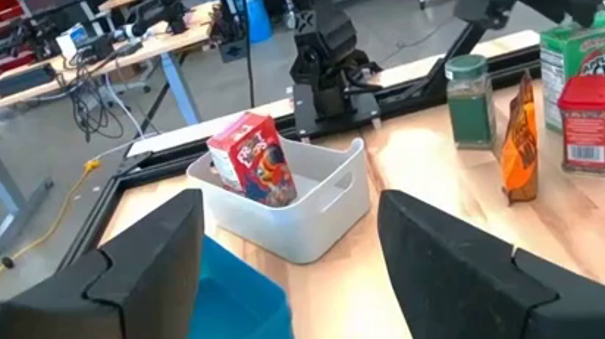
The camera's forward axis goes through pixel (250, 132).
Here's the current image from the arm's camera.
What is the position of the small jar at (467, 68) in millimetres, measured from the camera along the axes x right, y down, z forward? -> [243, -72, 531]
What are the coordinates, in millimetres, of the orange packet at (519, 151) in a camera-centered frame with axes x right, y down, z forward? -> [254, 19, 447]
